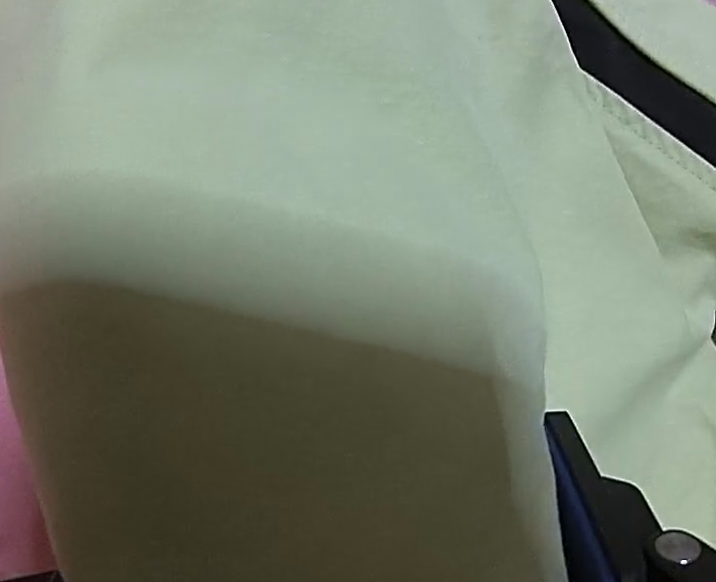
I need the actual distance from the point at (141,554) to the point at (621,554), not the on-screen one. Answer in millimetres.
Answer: 58 mm
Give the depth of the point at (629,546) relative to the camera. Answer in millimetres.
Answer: 71 mm
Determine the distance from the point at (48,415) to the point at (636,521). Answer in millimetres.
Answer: 77 mm
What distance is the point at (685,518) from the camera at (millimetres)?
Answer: 165 mm
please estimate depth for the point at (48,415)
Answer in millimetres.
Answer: 62 mm
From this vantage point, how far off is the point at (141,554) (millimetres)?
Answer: 58 mm
